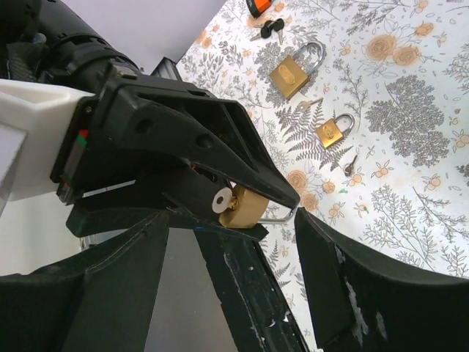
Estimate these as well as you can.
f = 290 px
Query: Which sits further from the lens, the padlock located at 289,76 or the small key located at 349,169?
Result: The padlock.
Query: What's the span of the padlock located at 289,76 along its longest direction?
Result: 98 millimeters.
